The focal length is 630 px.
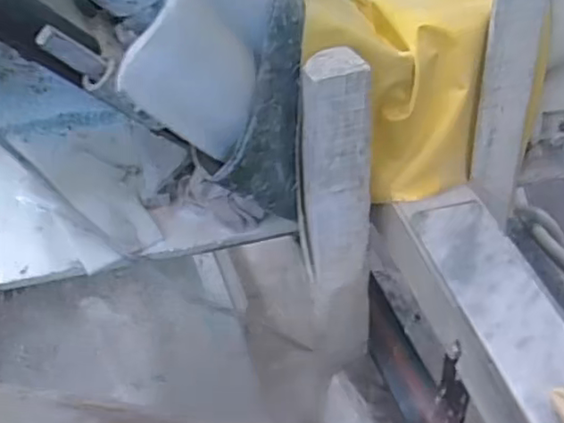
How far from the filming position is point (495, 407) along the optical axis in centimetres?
63.9

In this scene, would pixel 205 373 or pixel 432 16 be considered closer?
pixel 432 16

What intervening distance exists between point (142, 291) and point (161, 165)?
2.364 ft

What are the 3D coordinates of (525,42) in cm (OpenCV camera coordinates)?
(27.4, -19.1, 73.0)

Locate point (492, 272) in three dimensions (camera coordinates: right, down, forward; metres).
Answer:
(0.229, 0.067, 0.710)

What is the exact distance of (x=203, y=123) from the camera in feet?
1.941

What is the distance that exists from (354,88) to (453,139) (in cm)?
18.8

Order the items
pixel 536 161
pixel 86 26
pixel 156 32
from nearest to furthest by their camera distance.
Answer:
pixel 156 32 < pixel 86 26 < pixel 536 161

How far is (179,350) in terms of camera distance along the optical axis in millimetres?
1418

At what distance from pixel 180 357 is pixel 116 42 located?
0.966 meters

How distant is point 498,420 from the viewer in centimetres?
63.9

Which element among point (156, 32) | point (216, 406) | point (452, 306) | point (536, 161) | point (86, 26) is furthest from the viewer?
point (216, 406)

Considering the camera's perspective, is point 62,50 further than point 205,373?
No

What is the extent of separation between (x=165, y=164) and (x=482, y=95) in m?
0.392

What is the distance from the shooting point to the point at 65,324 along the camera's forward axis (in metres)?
1.464

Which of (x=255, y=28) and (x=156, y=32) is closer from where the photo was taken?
(x=156, y=32)

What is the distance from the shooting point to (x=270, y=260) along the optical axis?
155.7 centimetres

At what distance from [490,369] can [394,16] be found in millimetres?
420

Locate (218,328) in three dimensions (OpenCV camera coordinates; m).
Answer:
(-0.140, 0.256, 1.376)

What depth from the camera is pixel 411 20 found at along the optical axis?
0.759 m

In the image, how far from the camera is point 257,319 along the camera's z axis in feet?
5.194

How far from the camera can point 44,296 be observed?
1.444m

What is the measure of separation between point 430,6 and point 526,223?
93.3 centimetres
